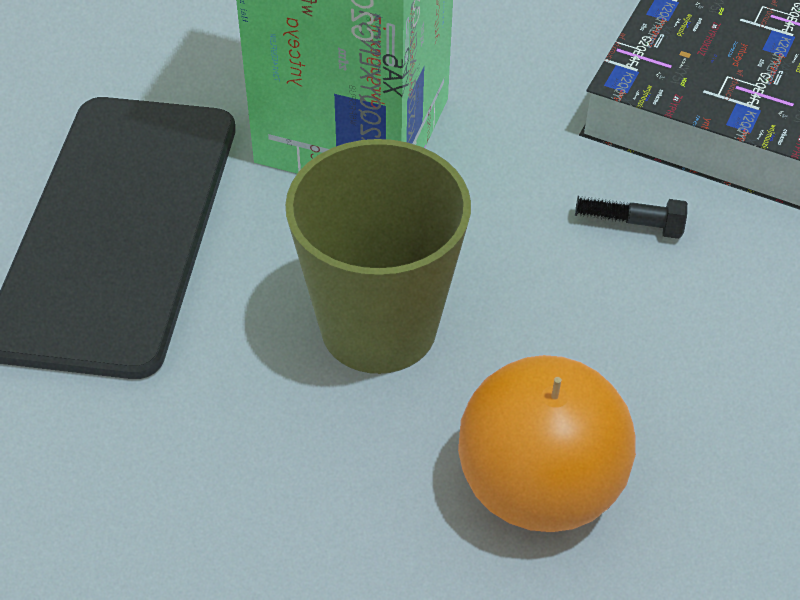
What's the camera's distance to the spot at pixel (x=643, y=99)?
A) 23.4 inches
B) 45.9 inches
A) 23.4 inches
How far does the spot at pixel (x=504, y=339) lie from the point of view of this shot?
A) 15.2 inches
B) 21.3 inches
B) 21.3 inches
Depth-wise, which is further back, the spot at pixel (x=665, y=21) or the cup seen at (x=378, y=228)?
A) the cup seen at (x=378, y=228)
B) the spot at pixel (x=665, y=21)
B) the spot at pixel (x=665, y=21)
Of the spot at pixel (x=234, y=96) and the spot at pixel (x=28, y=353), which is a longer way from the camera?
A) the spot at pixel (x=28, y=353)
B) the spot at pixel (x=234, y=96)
B) the spot at pixel (x=234, y=96)
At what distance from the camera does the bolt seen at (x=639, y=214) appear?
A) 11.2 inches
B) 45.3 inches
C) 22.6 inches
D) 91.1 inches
C) 22.6 inches
